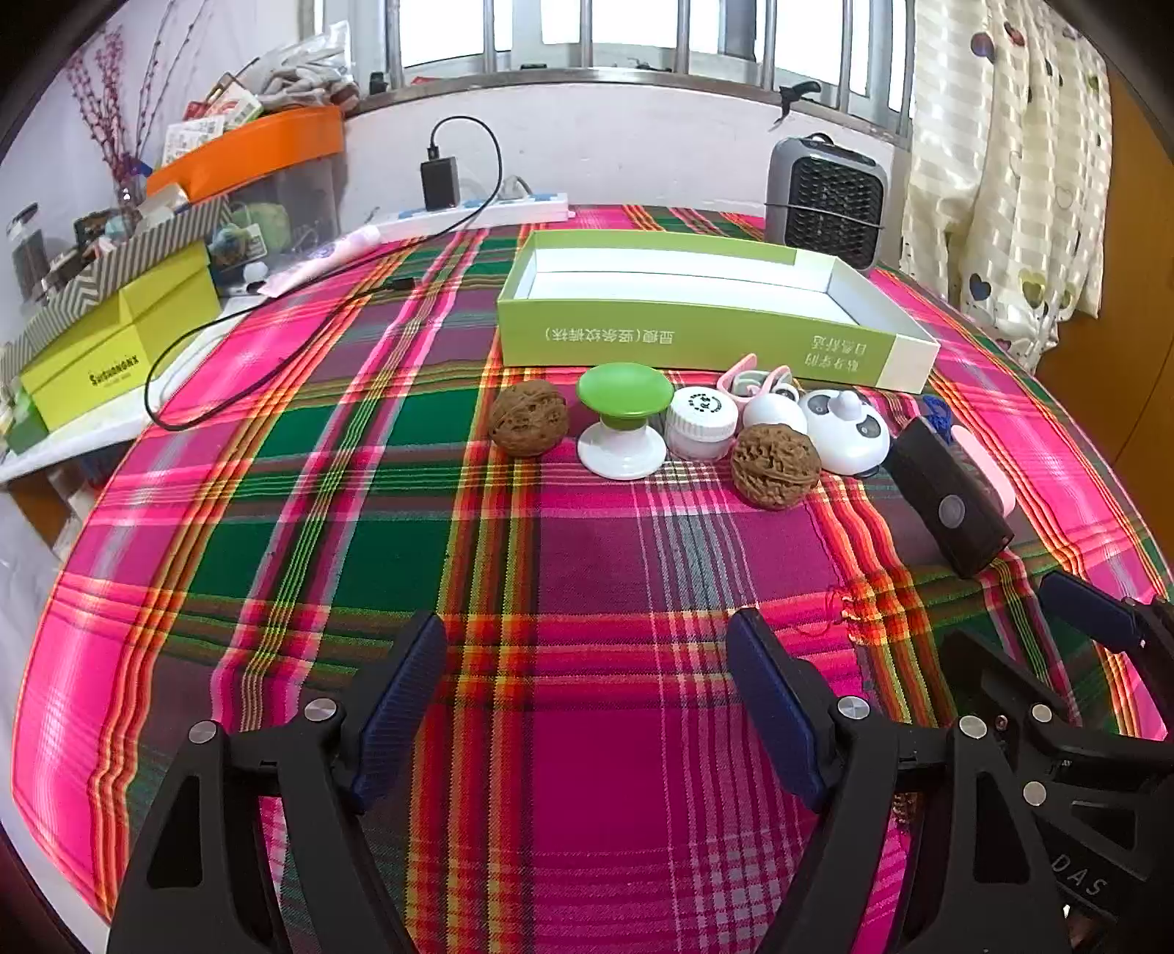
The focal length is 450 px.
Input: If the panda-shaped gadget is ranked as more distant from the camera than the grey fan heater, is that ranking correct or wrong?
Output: Wrong.
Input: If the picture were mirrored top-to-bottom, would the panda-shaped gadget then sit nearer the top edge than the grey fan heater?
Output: Yes.
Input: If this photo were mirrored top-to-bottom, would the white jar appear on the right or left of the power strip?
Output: Right.
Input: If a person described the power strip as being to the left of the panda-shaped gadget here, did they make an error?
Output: No.
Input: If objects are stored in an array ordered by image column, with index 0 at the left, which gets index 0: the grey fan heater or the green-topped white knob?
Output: The green-topped white knob.
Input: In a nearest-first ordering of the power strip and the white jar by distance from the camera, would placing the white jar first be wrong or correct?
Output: Correct.
